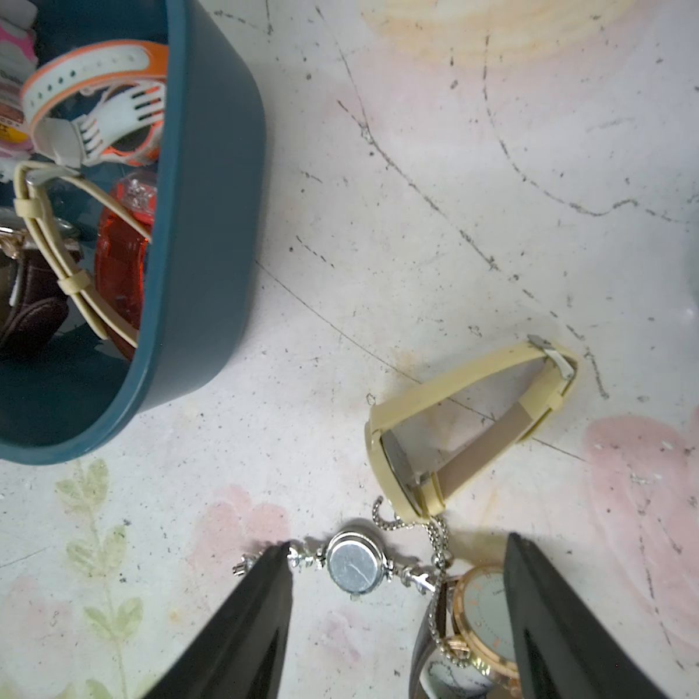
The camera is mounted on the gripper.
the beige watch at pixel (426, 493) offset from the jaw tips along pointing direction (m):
0.046
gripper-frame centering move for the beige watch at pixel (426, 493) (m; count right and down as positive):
[0.011, 0.025]
